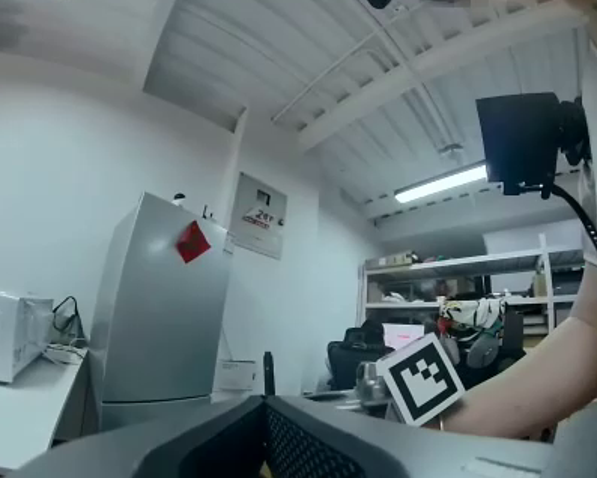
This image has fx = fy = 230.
Measured from the camera, the closer of pixel (447, 284) and pixel (418, 284) is pixel (447, 284).
Seen from the camera, pixel (427, 275) lies at a depth of 268 cm.
The Euclidean distance from pixel (453, 151) to pixel (112, 396) measures 264 cm.
Pixel (348, 272) and pixel (447, 284) sit about 117 cm from each other.
The distance from the camera to pixel (348, 272) is 283 cm.
